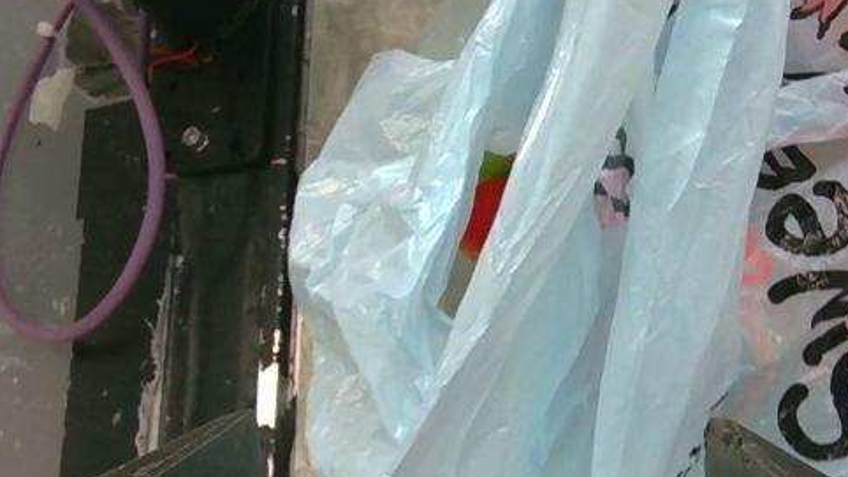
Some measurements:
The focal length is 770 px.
Tell the distance of the fingers tips to the bag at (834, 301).
[A] 0.11 m
[B] 0.06 m
A
